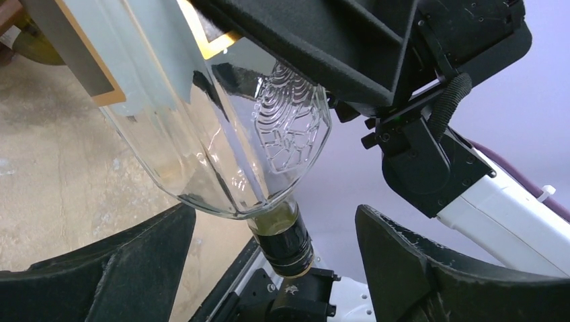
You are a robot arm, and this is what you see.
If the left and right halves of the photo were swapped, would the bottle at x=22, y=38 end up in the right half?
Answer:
yes
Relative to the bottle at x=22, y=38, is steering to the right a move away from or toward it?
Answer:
away from
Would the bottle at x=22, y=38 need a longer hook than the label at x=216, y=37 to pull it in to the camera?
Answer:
yes
